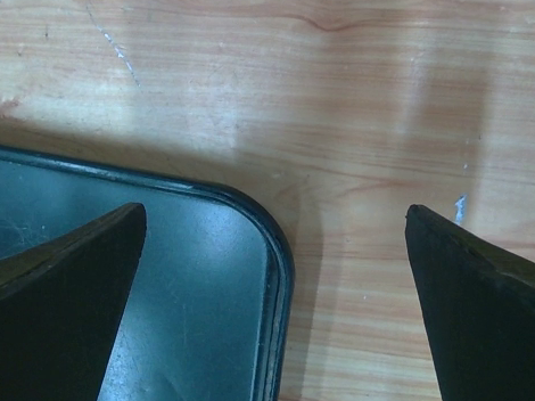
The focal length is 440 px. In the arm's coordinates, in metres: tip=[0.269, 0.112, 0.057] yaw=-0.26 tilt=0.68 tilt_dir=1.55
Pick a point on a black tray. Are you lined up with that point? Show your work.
Black tray: pixel (196, 360)
Going straight down, the gripper lands at: (297, 181)
Gap right in the image ~ -0.051 m
Gap up in the image ~ -0.097 m
Image right, in the arm's axes = (cos(yaw), sin(yaw)) = (cos(-0.26), sin(-0.26)) = (0.966, -0.257)
Image up, in the arm's axes = (-sin(yaw), cos(yaw)) = (0.257, 0.966)
Move = gap right * image right + gap up * image up = -0.051 * (0.966, -0.257) + (-0.097) * (0.257, 0.966) = (-0.074, -0.081) m
Target = tip + move = (0.269, 0.112) + (-0.074, -0.081) = (0.195, 0.031) m
Distance to move = sqrt((-0.074)**2 + (-0.081)**2) = 0.110 m
Lined up (within 0.02 m)? 0.110 >= 0.02, so no
